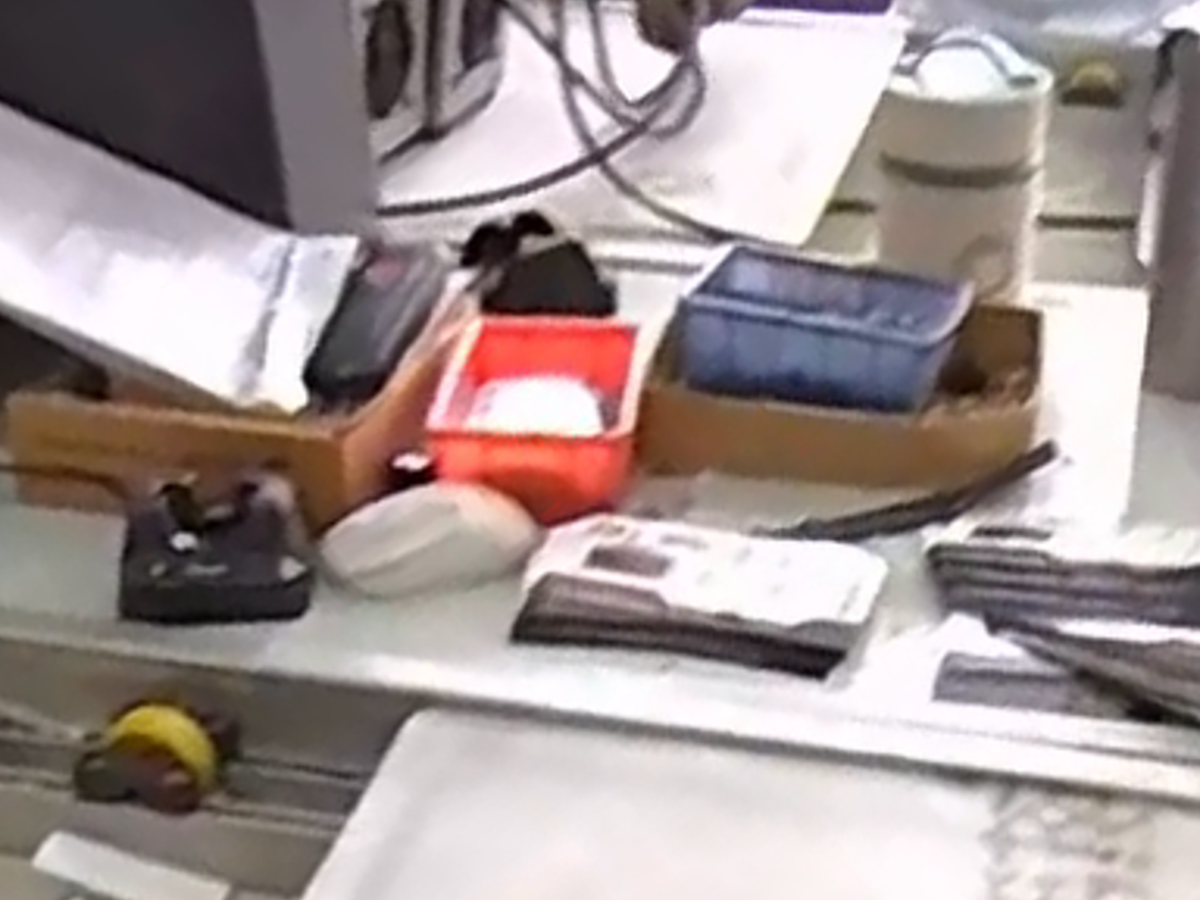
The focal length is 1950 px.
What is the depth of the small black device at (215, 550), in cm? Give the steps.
Edges: (118, 562), (313, 562)
True size: about 9.0 cm
Size in the image = 313 - 118 = 195 px
Depth = focal length * true size / size in the image = 1950 * 9.0 / 195 = 90.0 cm
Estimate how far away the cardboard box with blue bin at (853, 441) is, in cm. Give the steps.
Edges: (644, 395), (1041, 395)
True size: about 21.3 cm
Size in the image = 1041 - 644 = 397 px
Depth = focal length * true size / size in the image = 1950 * 21.3 / 397 = 104.6 cm
